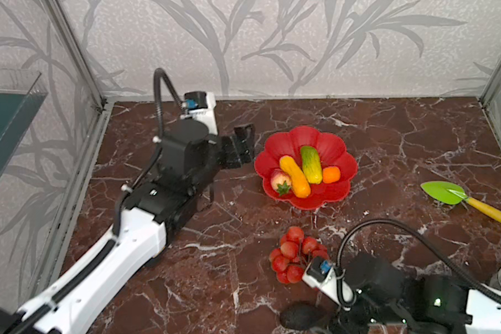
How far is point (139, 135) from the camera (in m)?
1.156
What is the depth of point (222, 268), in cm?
90.8
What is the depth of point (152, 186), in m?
0.594
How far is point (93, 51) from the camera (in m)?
1.133
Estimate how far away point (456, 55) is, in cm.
117.4
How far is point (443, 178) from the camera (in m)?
1.069
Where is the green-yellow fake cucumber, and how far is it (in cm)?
(310, 158), 104.4 cm
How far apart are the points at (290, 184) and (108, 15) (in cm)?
63.9
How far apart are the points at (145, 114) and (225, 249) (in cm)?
49.7
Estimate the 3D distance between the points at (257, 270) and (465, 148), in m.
0.665
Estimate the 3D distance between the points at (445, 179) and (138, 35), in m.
0.902
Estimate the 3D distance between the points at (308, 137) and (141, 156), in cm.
45.5
